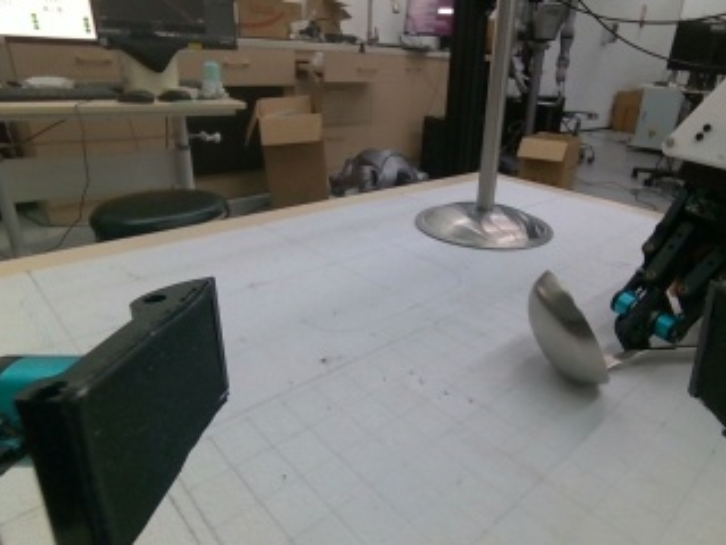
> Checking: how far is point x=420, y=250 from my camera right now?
about 0.47 meters
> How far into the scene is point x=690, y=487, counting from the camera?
about 0.21 meters
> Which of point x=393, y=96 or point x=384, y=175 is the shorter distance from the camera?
point x=384, y=175
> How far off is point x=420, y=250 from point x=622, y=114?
about 4.68 meters
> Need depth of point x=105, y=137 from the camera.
about 2.07 meters
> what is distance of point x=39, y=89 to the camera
about 1.51 meters
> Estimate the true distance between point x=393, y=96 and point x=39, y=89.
about 2.13 meters
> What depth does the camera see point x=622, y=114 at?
about 4.28 meters
